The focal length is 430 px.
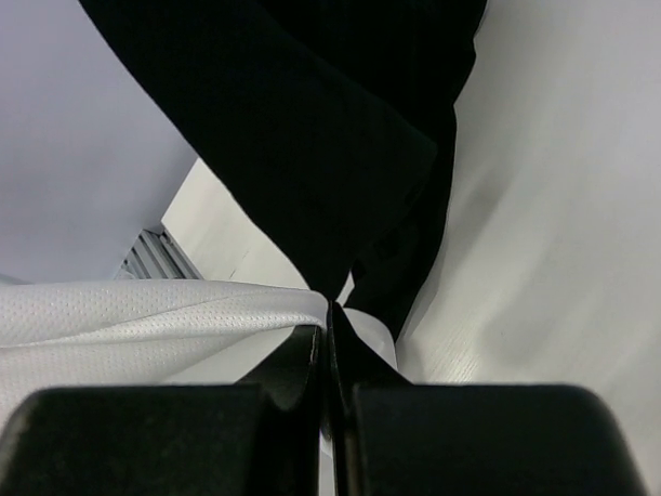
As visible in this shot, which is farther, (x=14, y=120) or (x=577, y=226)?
(x=14, y=120)

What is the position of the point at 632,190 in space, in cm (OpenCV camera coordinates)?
(23.2, -4.4, 32.3)

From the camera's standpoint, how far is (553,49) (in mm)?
406

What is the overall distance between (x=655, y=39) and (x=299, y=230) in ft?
1.136

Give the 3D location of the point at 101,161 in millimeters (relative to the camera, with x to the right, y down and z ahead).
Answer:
(-397, -149, 729)

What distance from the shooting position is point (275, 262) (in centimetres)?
55.7

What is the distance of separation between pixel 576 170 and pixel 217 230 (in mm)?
498

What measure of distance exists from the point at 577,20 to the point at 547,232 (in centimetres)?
21.4

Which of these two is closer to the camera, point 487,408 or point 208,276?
point 487,408

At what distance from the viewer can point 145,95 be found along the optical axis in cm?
72.5

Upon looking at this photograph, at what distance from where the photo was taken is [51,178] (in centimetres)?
69.4

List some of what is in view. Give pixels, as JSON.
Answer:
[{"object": "white t-shirt", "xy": [119, 327]}]

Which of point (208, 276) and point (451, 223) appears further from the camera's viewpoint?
point (208, 276)

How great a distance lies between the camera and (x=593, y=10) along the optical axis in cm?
39.3

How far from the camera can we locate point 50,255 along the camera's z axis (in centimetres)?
74.8

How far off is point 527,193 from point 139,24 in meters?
0.329

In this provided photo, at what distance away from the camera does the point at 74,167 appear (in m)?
0.707

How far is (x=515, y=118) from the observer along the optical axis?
1.334ft
